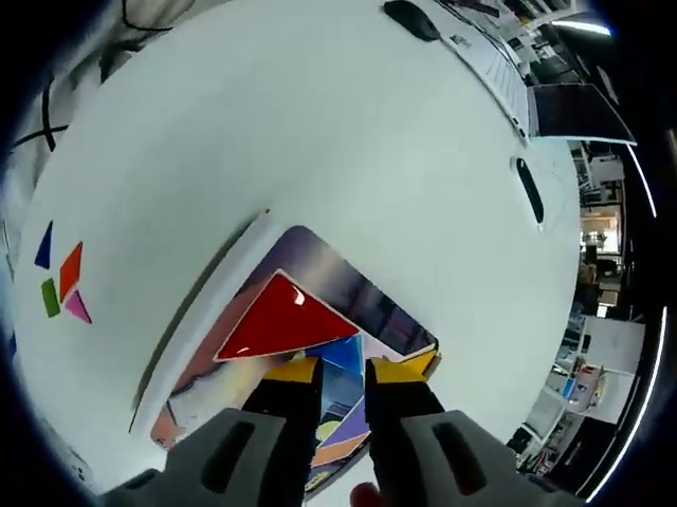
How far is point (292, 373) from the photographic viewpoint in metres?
0.086

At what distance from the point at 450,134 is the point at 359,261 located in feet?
0.545

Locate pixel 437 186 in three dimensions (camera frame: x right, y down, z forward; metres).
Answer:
(0.083, -0.060, 0.175)

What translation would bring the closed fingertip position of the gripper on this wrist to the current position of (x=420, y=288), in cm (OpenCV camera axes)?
(5.1, -2.9, 4.1)

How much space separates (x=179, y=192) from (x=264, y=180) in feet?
0.187

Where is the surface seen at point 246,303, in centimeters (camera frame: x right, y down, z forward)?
(-4.9, 2.5, 10.6)

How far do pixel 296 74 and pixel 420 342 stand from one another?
0.230 m

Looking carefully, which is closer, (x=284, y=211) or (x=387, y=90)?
(x=284, y=211)

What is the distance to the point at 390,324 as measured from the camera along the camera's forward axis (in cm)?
14.0

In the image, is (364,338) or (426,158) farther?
(426,158)

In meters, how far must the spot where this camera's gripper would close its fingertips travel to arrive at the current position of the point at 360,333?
0.008

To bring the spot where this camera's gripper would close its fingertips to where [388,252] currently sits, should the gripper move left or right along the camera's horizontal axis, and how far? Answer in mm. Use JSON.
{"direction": "right", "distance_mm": 22}

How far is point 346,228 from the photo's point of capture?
0.146 metres

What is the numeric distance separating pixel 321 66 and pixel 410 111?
9.1cm

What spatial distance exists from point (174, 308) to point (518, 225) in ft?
1.244

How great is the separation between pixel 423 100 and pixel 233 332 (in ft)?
0.826

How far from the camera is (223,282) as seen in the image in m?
0.100

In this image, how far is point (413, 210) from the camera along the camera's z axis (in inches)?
6.51

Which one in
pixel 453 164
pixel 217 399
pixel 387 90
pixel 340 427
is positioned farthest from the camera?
pixel 453 164

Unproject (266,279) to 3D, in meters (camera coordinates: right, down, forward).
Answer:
(-0.039, 0.012, 0.110)

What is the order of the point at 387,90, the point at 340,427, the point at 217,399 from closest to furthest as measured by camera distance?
1. the point at 217,399
2. the point at 340,427
3. the point at 387,90

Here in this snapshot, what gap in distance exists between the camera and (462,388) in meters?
0.201

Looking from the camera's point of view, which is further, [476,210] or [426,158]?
[476,210]

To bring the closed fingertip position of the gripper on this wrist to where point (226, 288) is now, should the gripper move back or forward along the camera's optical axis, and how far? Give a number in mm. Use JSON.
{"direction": "back", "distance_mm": 27}

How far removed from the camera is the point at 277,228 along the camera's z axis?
0.112 meters

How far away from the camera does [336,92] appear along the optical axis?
143 mm

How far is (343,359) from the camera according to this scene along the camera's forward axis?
12.6 centimetres
